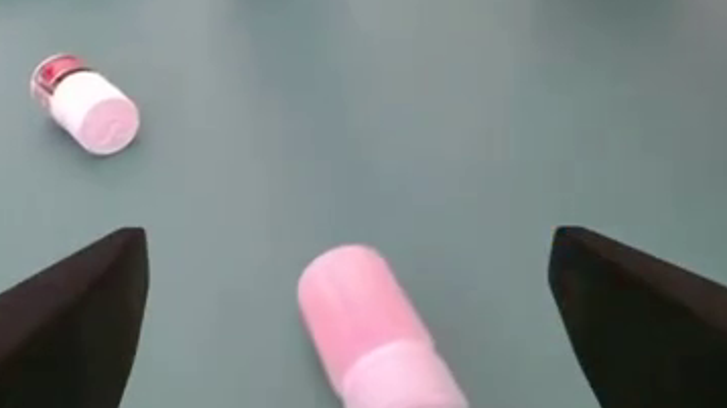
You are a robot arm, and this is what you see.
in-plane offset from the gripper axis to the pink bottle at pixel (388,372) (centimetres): 2 right, 7 down
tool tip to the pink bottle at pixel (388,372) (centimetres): 9
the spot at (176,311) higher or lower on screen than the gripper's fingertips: lower
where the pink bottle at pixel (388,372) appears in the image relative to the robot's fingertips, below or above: below
